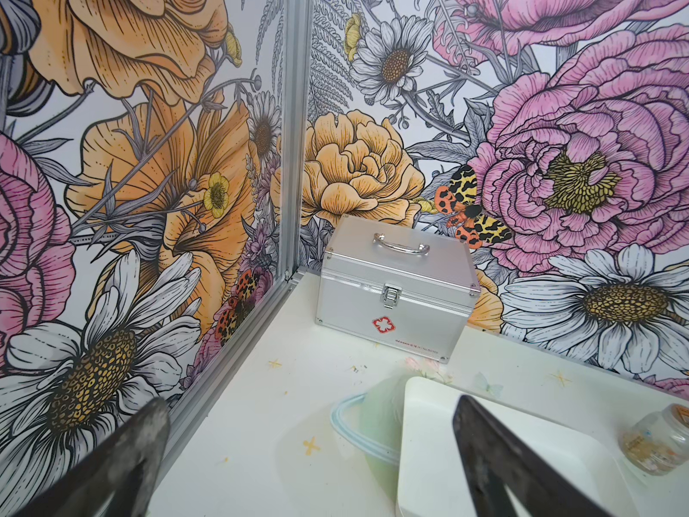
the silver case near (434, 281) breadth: 0.248 meters
